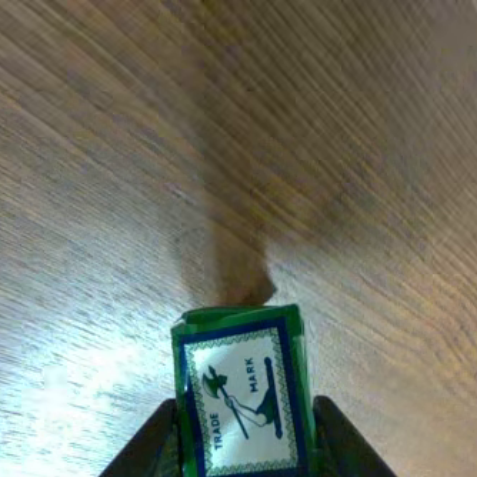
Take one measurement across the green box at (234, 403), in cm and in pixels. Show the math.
Physical size ≈ 2.5 cm
Endpoints: (177, 407), (309, 400)
Size in pixels = √((309 − 177)² + (407 − 400)²) = 132 px
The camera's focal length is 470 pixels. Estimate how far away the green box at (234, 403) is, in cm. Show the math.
Depth = focal length × physical size ÷ size in pixels = 470 × 2.5 ÷ 132 = 8.9 cm
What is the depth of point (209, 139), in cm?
13.7
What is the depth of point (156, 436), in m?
0.07
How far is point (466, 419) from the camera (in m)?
0.28
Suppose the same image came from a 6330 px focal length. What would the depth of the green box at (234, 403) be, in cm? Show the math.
Depth = focal length × physical size ÷ size in pixels = 6330 × 2.5 ÷ 132 = 119.9 cm
